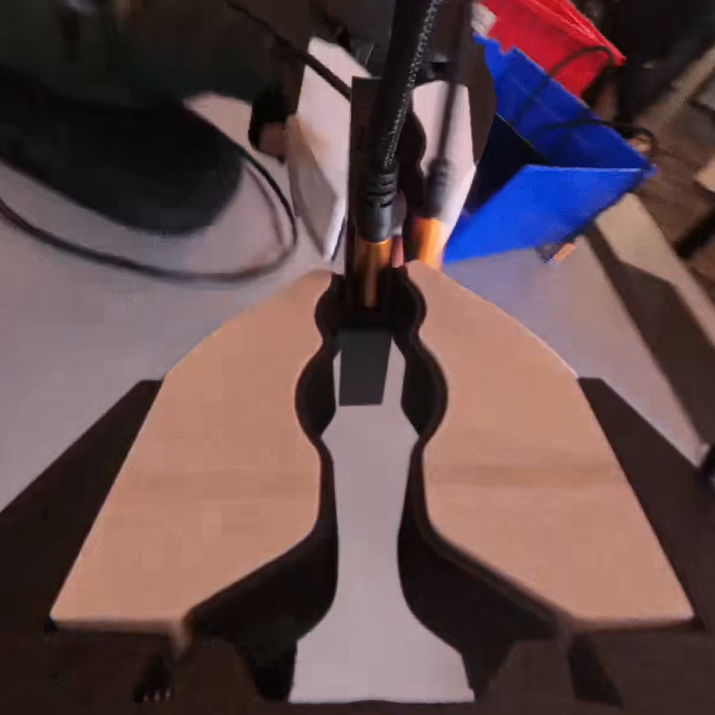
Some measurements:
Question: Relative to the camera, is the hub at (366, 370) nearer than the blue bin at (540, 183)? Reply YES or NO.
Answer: YES

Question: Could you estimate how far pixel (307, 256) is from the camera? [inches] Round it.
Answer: 16 in

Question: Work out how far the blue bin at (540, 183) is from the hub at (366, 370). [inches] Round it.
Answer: 14 in

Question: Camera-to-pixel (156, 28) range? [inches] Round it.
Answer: 13 in

